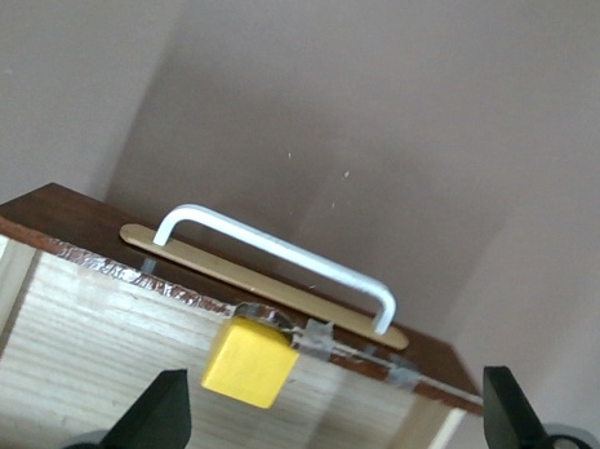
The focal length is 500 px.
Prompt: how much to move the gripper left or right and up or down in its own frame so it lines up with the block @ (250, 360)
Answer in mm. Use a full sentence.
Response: The gripper should go 63 millimeters to the left and 63 millimeters down.

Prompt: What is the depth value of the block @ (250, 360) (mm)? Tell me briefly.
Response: About 315 millimeters from the camera.

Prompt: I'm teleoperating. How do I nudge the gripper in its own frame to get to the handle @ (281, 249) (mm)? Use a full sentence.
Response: Move 44 millimeters to the left, 6 millimeters up and 161 millimeters forward.

